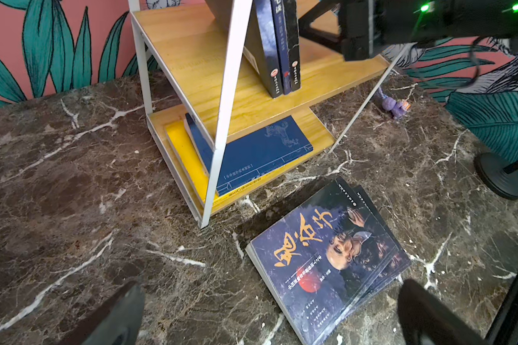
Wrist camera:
fingers to the blue book at pixel x=277, y=144 forward along the tool axis	33.3 cm
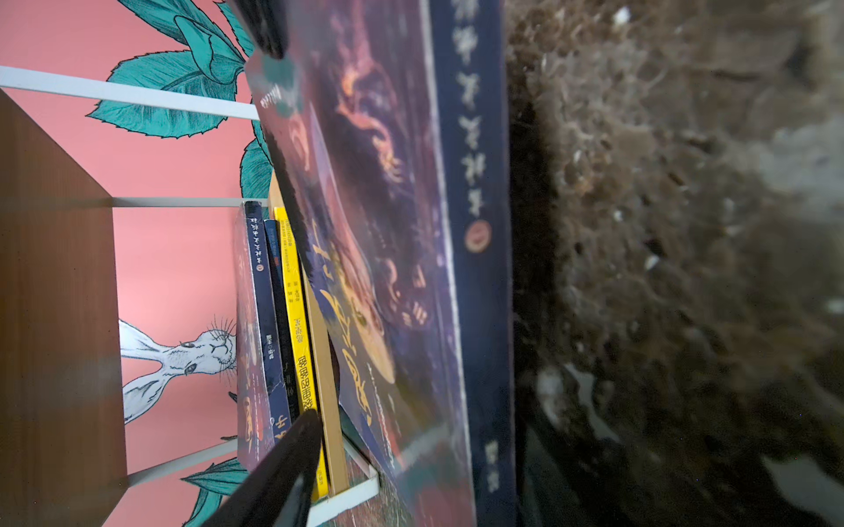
fingers to the yellow label forward along the tool axis	12.8 cm
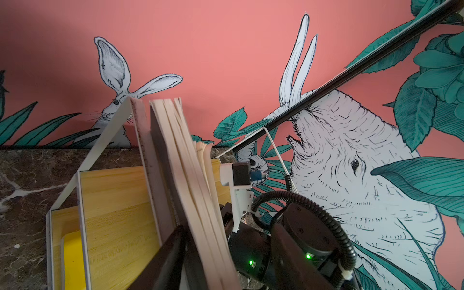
fingers to the yellow-spined book forward along the tool axis	8.2 cm
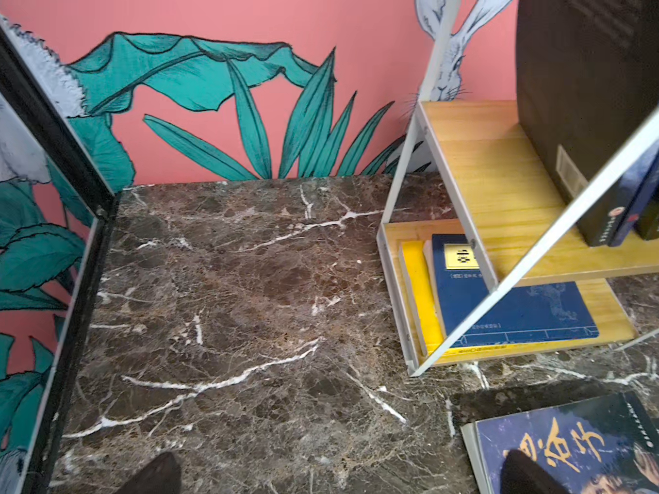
fingers to the black book at pixel x=597, y=51 forward along the tool axis	15.1 cm
